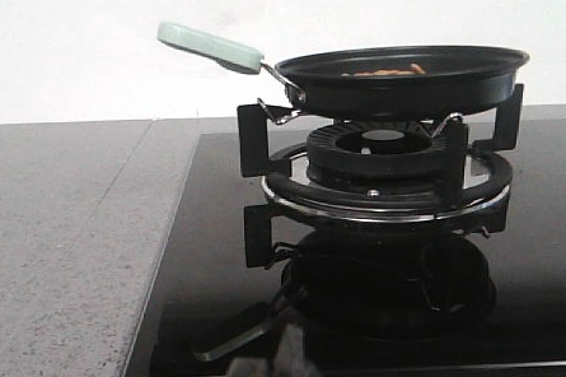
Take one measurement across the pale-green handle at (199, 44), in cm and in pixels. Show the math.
Physical size ~ 6.3 cm
Opposite edges: (158, 31), (262, 65)
Size in the image = sqrt((262 - 158)**2 + (65 - 31)**2) = 109 px
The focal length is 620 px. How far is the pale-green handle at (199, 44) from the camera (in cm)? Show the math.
Depth = focal length * physical size / size in the image = 620 * 6.3 / 109 = 35.8 cm
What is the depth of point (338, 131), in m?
0.453
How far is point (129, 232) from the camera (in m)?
0.403
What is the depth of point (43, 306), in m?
0.317
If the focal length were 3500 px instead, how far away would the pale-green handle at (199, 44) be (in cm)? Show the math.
Depth = focal length * physical size / size in the image = 3500 * 6.3 / 109 = 202.3 cm
